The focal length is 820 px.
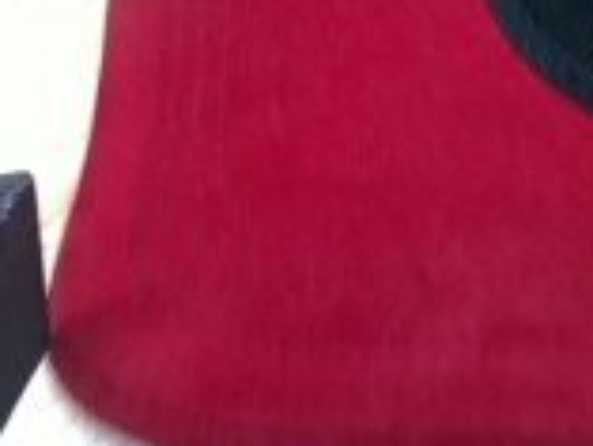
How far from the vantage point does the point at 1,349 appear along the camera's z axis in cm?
8.7

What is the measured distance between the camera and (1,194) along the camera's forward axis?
90 millimetres

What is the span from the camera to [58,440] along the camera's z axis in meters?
0.161

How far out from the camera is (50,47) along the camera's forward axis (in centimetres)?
22.8

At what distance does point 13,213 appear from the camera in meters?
0.089
